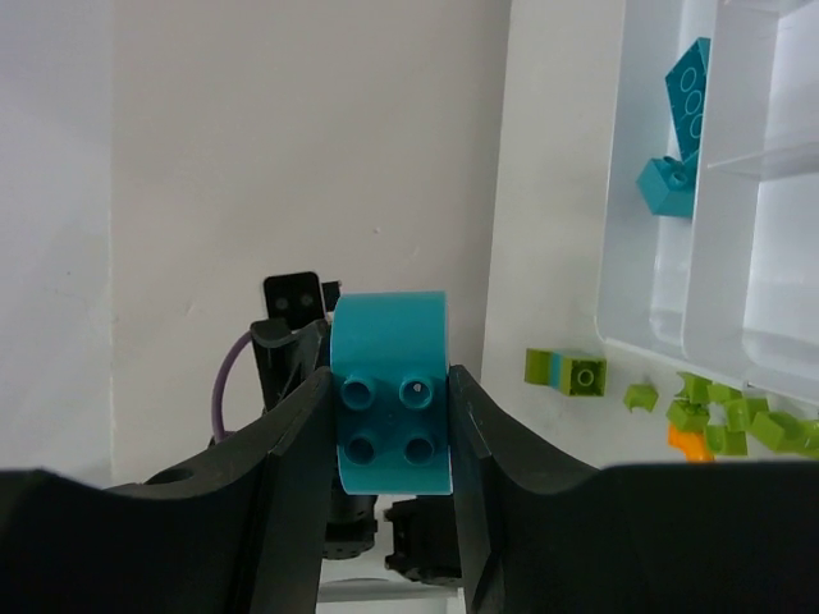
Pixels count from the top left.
**Question:** Is the green-and-teal lego at (567, 371) too wide to go between the gripper's fingers at their full opening of 4.5 centimeters? Write 1 for yes and 0 for no.
**Answer:** 0

**Question:** What horizontal direction, left or right, takes the teal rounded lego at (389, 390) to the green-and-teal lego at (567, 371) in this picture?
**Answer:** right

**Question:** Does the teal rounded lego at (389, 390) lie farther from the camera than the green-and-teal lego at (567, 371), or closer to it?
**Answer:** closer

